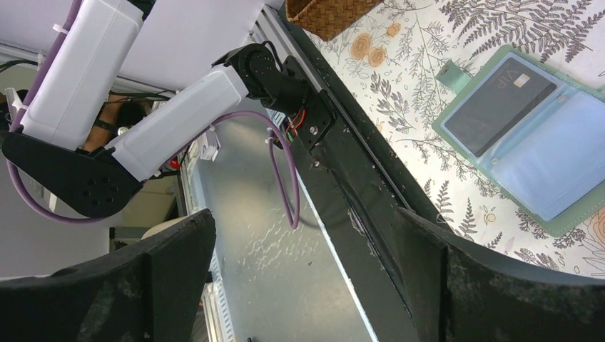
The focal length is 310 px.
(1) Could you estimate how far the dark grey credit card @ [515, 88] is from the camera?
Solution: The dark grey credit card @ [515, 88] is at a depth of 0.282 metres.
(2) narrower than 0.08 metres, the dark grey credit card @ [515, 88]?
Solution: yes
